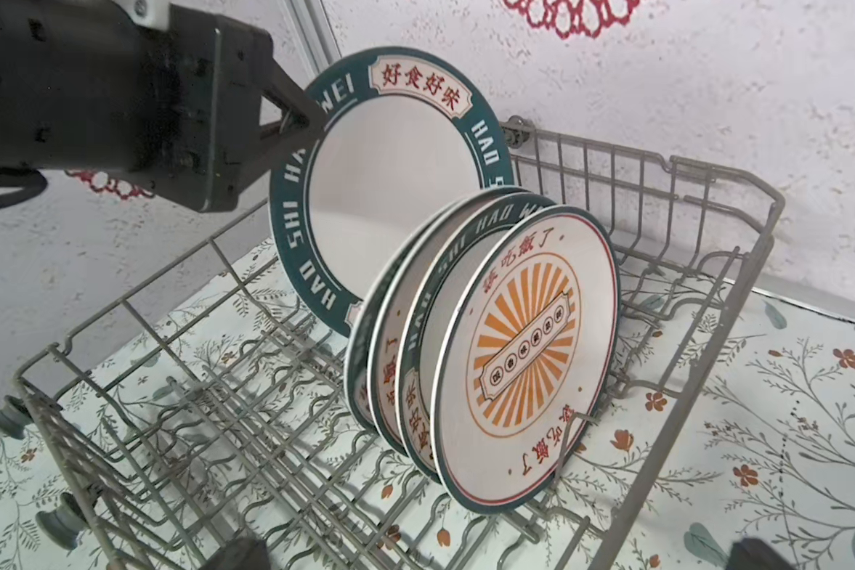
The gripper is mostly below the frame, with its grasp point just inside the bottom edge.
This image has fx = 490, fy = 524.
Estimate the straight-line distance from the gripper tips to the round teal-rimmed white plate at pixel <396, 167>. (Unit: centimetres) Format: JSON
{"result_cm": 26.5}
